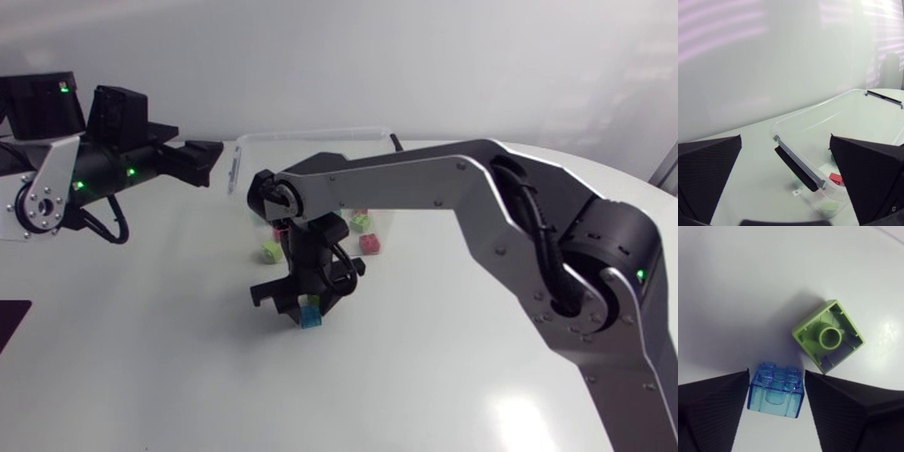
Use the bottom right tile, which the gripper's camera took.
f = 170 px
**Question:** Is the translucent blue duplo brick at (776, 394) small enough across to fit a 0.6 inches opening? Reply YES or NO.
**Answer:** NO

